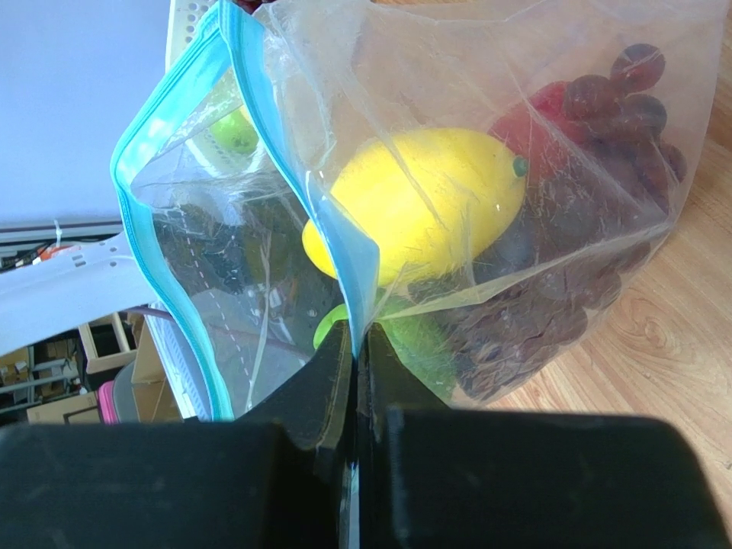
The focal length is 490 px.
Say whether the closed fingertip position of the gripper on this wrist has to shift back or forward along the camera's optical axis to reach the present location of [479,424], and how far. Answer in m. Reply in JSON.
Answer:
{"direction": "back", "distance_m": 0.115}

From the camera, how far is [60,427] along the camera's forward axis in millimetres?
34

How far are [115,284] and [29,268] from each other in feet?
0.228

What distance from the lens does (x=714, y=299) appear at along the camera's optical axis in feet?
0.847

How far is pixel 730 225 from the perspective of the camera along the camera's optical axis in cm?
24.9

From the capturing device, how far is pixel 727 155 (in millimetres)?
246

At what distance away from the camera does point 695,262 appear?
0.864 feet

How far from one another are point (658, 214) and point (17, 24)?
2.143 ft

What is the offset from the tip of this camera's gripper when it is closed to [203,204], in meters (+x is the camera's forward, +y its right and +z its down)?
(0.045, -0.061, -0.044)

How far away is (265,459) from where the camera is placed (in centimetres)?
3.7

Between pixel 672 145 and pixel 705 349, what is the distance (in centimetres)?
11.0

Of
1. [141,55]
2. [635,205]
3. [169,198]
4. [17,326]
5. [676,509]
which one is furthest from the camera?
[141,55]

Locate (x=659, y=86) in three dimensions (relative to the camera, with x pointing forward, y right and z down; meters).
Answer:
(0.254, 0.151, -0.097)

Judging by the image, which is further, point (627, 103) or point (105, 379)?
point (105, 379)

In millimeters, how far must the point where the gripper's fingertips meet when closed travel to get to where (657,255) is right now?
211

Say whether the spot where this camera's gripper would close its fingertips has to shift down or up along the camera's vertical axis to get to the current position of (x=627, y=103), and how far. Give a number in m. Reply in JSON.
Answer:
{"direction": "up", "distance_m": 0.104}

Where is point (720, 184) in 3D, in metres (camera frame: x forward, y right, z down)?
(0.250, 0.179, -0.045)

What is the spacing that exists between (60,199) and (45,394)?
4.155 metres

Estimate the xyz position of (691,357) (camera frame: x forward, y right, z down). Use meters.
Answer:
(0.270, 0.178, 0.046)

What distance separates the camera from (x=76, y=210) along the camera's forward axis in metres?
0.733

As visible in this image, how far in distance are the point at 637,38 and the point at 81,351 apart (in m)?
4.355

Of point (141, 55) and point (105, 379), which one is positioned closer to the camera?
point (141, 55)

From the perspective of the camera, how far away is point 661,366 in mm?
283

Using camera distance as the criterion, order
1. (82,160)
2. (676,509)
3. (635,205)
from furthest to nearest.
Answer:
(82,160), (635,205), (676,509)

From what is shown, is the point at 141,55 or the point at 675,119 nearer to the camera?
the point at 675,119

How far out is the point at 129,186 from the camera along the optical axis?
19.3 centimetres

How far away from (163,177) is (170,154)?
12 mm
